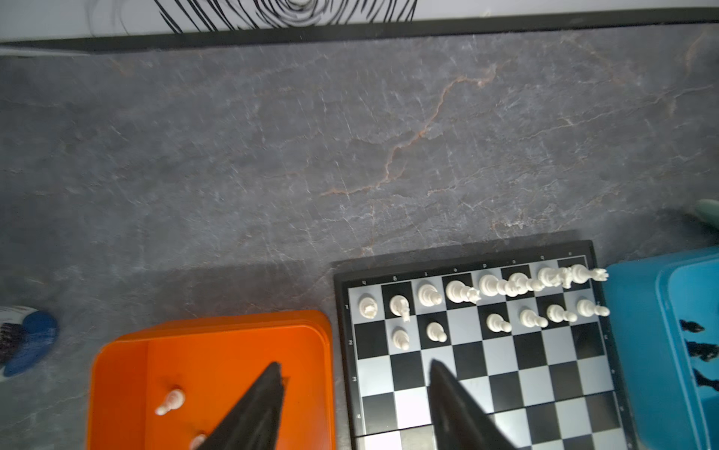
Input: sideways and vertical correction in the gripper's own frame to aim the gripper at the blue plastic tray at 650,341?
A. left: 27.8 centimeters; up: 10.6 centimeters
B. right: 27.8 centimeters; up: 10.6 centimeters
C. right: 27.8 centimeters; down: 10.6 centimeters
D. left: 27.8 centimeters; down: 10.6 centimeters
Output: C.
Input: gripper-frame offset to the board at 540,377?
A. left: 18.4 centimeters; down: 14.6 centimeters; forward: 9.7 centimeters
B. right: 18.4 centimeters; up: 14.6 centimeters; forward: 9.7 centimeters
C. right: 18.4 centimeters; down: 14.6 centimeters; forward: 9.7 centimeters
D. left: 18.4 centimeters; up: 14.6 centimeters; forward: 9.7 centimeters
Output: C.
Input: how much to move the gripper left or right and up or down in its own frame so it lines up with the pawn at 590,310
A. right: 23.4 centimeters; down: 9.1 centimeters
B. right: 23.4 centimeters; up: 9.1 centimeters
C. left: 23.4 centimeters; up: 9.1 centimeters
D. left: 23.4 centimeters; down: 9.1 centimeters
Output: A.
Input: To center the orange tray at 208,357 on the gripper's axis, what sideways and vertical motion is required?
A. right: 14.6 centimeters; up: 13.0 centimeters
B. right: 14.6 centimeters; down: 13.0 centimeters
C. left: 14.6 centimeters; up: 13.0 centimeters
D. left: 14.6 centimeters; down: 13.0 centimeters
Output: D.
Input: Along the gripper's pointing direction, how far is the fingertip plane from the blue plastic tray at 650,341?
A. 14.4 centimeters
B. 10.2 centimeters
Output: B.
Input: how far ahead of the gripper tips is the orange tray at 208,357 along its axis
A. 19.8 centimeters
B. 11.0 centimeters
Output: B.
